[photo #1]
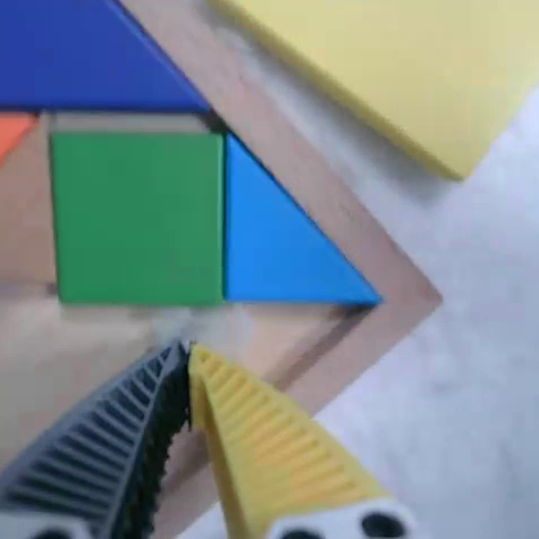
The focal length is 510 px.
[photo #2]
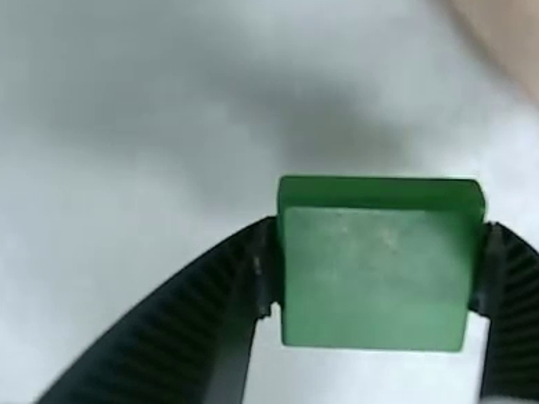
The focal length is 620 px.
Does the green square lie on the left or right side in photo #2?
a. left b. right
b. right
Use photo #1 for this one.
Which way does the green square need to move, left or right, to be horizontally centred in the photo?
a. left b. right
b. right
